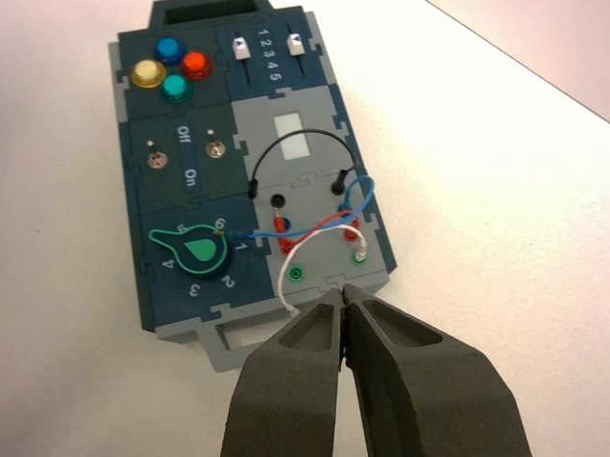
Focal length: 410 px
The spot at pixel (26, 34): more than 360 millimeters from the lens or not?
yes
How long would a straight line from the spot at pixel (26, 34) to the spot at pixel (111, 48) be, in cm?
17.8
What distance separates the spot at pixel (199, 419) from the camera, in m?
0.374
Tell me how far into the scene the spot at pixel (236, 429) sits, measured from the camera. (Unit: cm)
6.9
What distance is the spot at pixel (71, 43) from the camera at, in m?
0.508
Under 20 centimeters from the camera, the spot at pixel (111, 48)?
no
